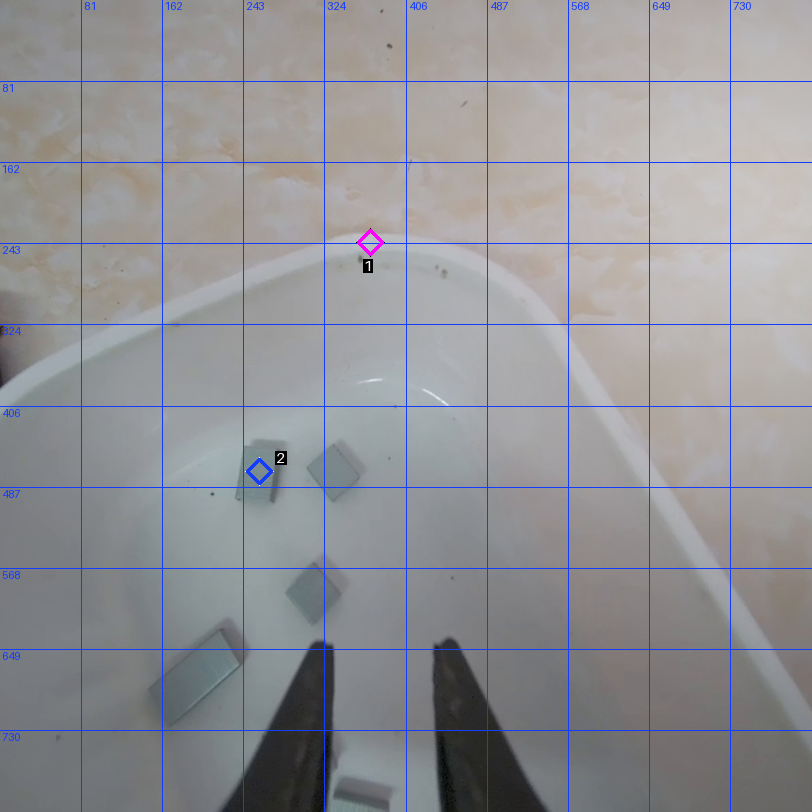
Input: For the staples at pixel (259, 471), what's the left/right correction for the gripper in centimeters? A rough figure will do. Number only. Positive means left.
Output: 4
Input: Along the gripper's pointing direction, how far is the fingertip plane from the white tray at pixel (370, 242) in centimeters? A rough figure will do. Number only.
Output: 7
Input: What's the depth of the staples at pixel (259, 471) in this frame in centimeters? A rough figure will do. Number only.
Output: 16
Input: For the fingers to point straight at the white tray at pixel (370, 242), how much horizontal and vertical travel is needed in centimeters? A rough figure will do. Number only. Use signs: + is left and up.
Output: [0, 7]
